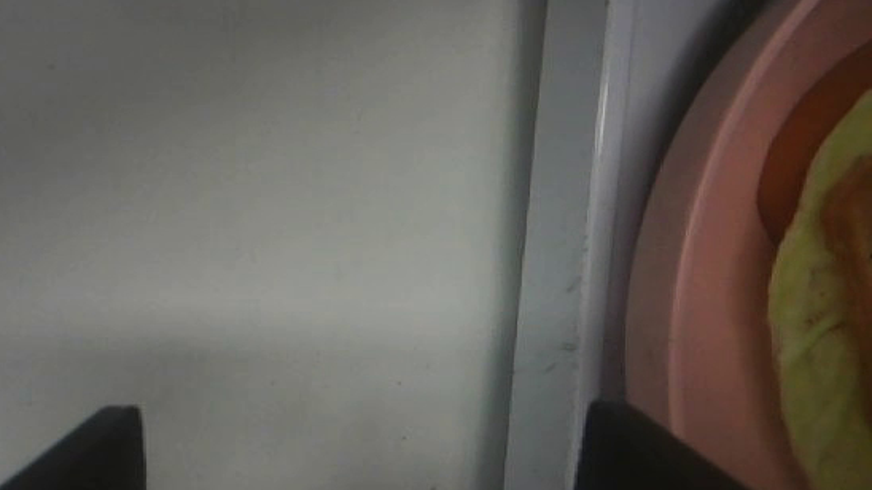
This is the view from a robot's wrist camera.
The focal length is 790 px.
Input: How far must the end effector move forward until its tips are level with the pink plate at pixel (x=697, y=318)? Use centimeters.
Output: 7.9 centimeters
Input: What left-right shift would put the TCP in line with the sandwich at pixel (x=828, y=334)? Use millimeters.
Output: 116 millimeters right
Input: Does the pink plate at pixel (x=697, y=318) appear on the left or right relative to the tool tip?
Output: right
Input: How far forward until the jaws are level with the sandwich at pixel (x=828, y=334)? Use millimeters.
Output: 74 millimeters
